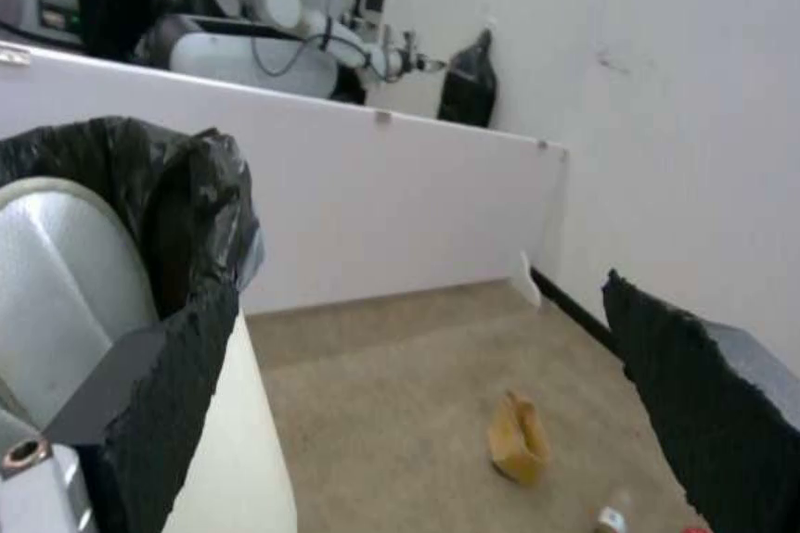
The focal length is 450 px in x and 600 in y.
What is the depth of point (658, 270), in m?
1.440
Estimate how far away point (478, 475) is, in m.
0.958
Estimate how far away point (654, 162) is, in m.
1.438
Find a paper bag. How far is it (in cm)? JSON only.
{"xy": [519, 437], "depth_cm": 96.5}
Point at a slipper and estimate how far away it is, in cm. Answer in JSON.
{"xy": [43, 281], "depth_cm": 28.0}
